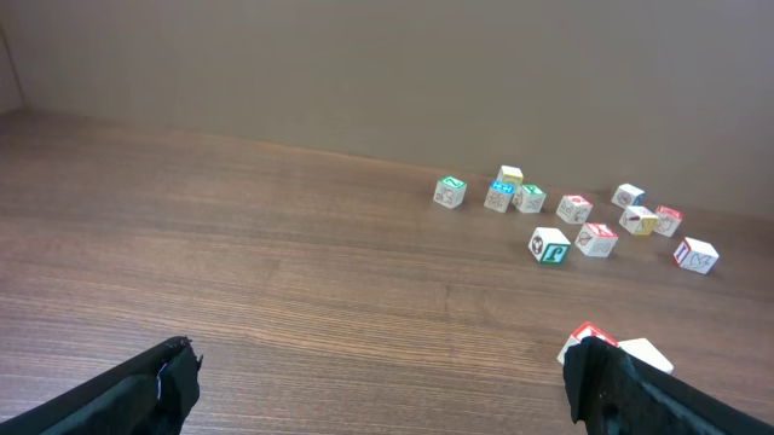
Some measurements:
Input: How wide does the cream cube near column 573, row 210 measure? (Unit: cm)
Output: 3.9 centimetres.
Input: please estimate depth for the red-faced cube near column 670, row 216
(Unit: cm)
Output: 54.4 centimetres.
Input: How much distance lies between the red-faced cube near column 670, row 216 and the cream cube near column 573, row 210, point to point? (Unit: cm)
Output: 14.2 centimetres.
